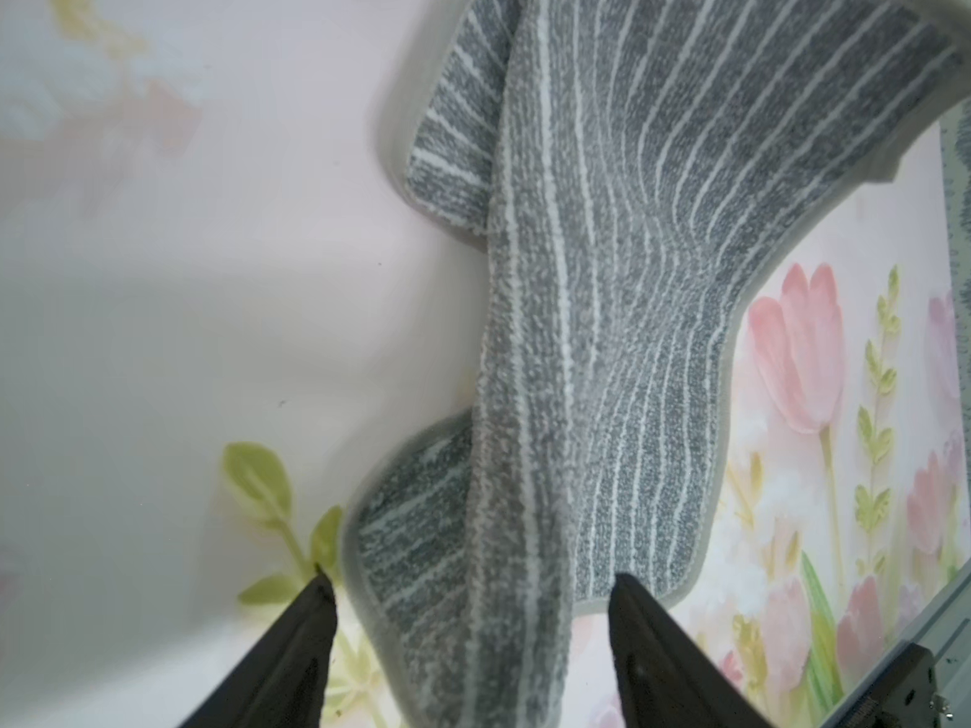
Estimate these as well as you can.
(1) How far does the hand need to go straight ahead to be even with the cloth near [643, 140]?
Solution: Approx. 100 millimetres
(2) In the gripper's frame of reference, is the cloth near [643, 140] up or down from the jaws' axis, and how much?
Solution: Up by 87 millimetres
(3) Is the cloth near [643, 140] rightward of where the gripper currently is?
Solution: Yep
